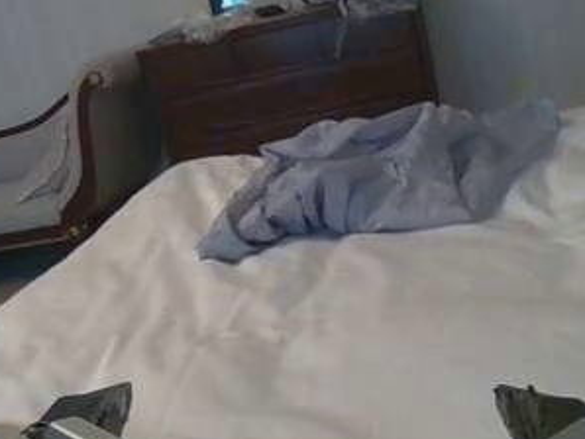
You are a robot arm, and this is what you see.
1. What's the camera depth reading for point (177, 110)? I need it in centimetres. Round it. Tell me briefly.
The camera is 322 cm from point (177, 110).
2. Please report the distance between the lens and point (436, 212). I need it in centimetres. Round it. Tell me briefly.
That's 101 cm.
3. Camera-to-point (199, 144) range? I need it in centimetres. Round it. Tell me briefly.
Its depth is about 324 cm.
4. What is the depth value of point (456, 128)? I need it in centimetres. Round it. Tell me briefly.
The depth is 122 cm.
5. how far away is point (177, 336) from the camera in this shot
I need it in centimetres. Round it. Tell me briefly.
Its depth is about 81 cm.
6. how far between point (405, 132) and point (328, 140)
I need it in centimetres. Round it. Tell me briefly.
Estimated: 12 cm.
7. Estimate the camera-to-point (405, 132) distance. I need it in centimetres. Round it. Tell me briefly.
About 120 cm from the camera.
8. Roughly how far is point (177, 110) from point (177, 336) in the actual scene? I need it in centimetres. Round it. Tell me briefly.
Just about 250 cm.
